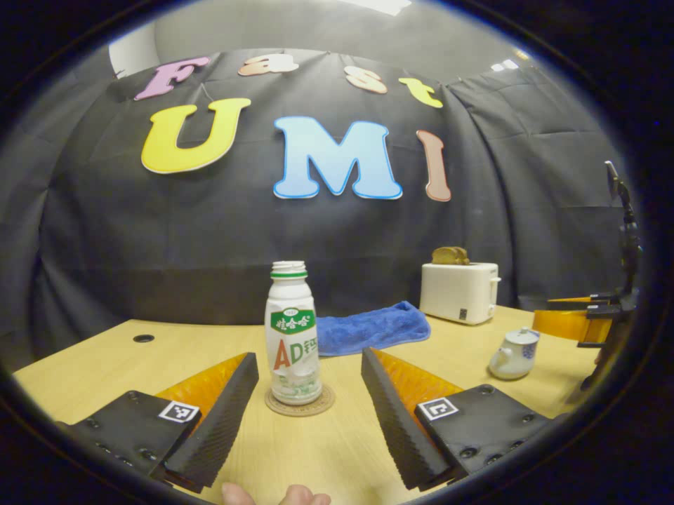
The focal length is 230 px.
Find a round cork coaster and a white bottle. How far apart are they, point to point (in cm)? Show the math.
Round cork coaster: pixel (300, 404), depth ≈ 24.5 cm
White bottle: pixel (292, 334), depth ≈ 23.1 cm
Gap across the image ≈ 13.1 cm
Depth gap = 24.5 - 23.1 = 1.4 cm
Distance = √(gap across the image² + depth gap²) = √(13.1² + 1.4²) = 13.2 cm
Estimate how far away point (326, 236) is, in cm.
62.5
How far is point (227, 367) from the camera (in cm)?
11.8
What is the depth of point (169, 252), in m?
0.556
